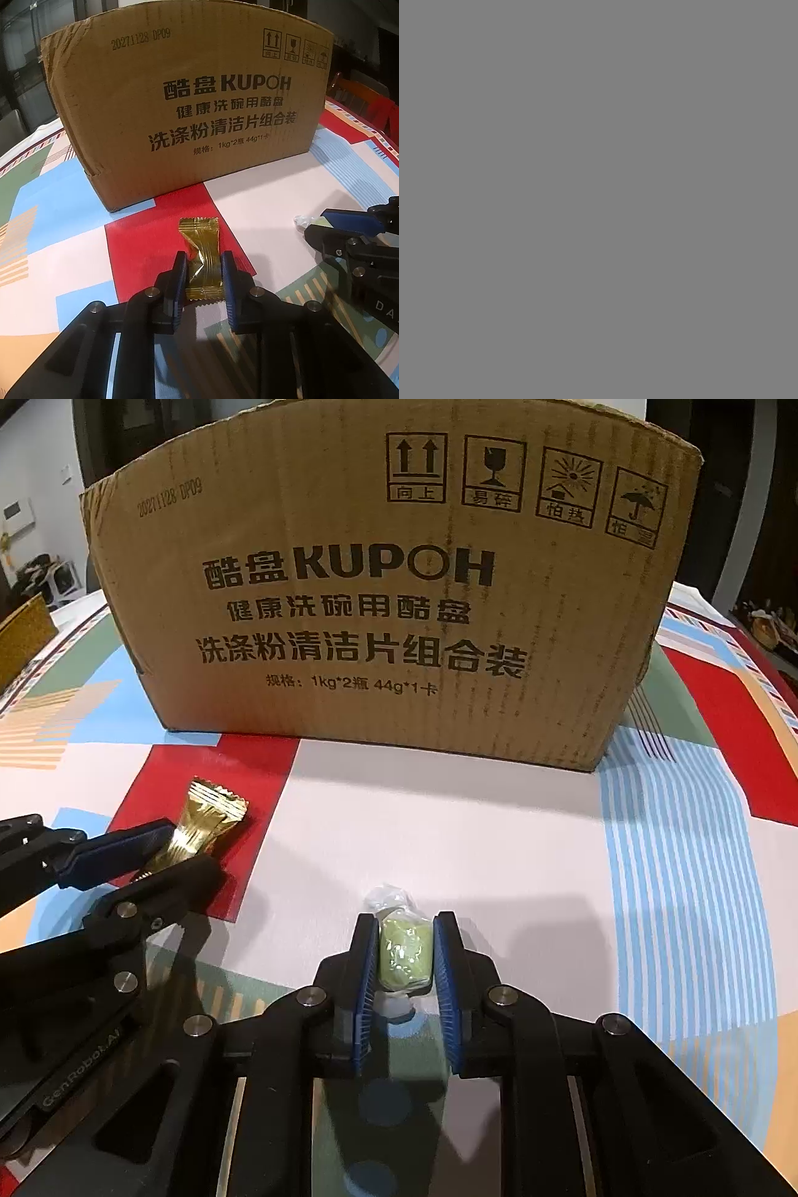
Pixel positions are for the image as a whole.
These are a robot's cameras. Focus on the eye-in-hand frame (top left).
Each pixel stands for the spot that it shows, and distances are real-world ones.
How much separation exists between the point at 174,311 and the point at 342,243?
105 mm

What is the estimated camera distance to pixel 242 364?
0.078m

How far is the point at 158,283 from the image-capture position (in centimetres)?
8.5

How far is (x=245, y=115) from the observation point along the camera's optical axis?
13.3 centimetres

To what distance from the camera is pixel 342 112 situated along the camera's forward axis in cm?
32.2

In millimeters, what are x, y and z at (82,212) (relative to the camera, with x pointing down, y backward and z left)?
(12, -161, 117)

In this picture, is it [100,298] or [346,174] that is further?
[346,174]

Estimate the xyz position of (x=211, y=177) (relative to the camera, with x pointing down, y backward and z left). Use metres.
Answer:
(-0.020, -0.171, -0.010)

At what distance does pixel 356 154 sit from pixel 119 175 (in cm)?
31.2

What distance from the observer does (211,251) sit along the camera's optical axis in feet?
0.390

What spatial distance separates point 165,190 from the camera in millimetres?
160

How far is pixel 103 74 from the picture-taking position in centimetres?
7.7

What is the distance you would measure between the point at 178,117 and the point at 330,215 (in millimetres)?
137

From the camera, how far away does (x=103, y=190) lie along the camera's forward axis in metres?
0.133

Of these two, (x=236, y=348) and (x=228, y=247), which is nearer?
(x=236, y=348)

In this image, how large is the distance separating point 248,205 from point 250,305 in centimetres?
9.8

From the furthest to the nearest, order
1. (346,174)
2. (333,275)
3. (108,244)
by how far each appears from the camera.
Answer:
1. (346,174)
2. (108,244)
3. (333,275)
